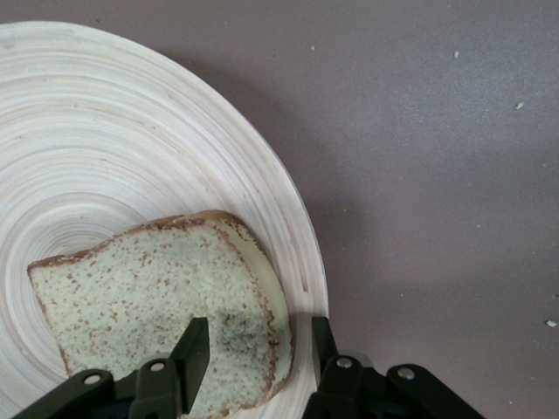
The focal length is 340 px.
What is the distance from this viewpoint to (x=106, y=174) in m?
0.19

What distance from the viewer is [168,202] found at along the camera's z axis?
0.608ft

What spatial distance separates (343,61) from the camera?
17.9 centimetres

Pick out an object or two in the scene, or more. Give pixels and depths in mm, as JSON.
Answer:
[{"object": "bread", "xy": [148, 278], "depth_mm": 171}]

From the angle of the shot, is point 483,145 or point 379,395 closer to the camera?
point 379,395

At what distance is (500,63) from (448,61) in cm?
2.5

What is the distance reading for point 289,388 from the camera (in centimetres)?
17.0

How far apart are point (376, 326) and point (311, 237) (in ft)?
0.25

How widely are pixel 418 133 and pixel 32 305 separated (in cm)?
24.6

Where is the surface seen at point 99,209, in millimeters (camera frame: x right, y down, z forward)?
(-106, -1, 195)

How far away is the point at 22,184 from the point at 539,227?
0.932 feet

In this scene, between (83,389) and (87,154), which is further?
(87,154)

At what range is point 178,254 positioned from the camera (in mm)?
165

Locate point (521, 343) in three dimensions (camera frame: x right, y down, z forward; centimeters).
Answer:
(13.1, 7.2, 18.3)

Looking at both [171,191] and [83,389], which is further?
[171,191]

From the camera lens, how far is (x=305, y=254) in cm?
15.8

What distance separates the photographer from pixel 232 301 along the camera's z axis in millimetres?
161

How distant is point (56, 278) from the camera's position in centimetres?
18.1
